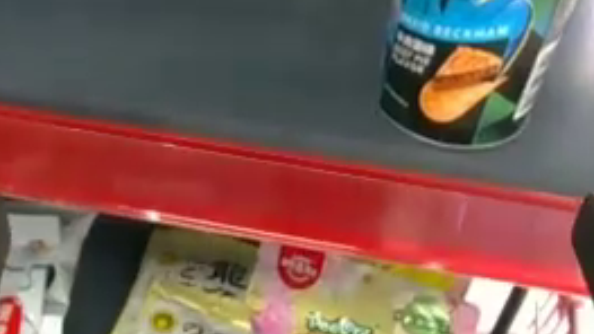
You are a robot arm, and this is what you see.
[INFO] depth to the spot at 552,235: 31.3 centimeters
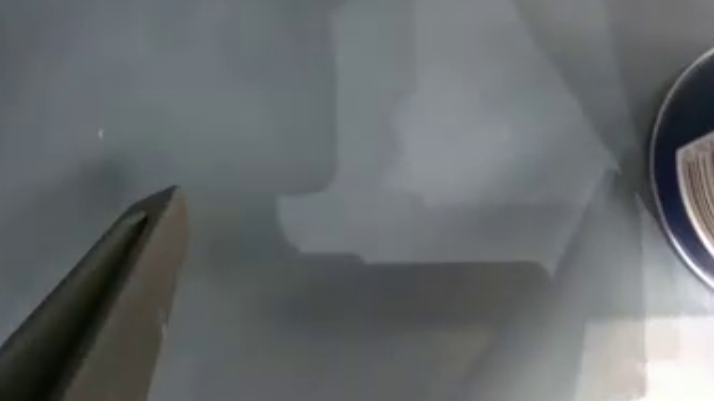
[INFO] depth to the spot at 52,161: 17.3 centimeters
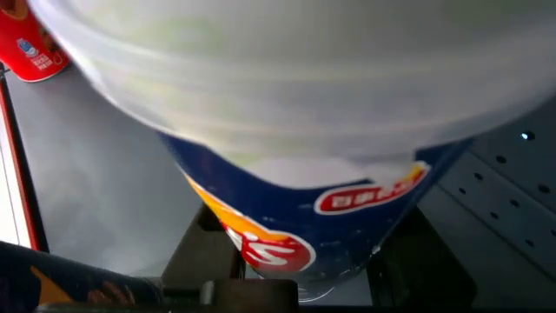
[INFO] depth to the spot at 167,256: 23.0 centimeters
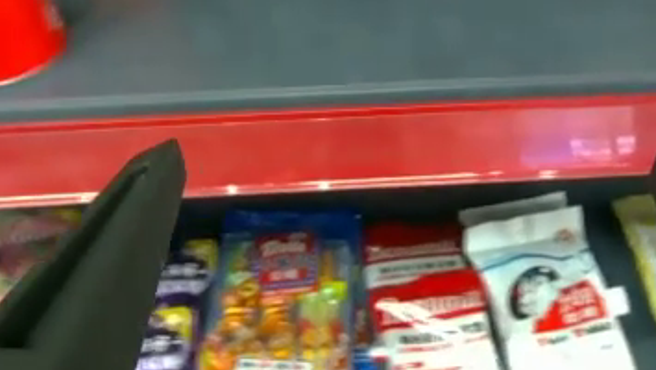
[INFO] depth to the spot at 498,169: 29.1 centimeters
